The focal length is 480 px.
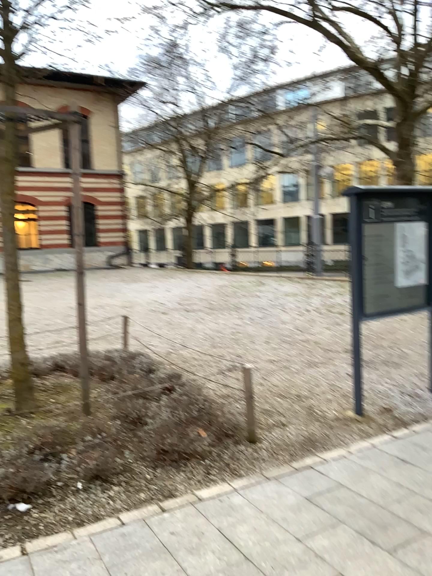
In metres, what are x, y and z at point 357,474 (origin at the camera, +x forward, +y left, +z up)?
(3.06, -0.92, -1.24)

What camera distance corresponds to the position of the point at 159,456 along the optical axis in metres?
3.37

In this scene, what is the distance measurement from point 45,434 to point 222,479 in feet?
4.31

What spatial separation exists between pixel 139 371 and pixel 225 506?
219cm

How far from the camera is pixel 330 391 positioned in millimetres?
4727

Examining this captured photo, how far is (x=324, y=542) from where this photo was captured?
2.37 metres

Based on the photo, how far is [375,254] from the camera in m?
4.19

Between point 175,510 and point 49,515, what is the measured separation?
2.30ft

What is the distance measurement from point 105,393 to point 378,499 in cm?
237

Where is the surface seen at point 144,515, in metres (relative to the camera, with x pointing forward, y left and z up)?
(2.66, 0.40, -1.30)

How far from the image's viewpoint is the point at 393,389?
185 inches

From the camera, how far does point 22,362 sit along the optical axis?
13.4 feet

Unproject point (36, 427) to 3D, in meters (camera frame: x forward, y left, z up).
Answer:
(3.44, 1.29, -1.05)

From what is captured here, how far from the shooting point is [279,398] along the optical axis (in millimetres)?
4652

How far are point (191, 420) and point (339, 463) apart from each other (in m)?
1.19

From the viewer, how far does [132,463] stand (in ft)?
10.4

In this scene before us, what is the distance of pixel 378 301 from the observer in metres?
4.21
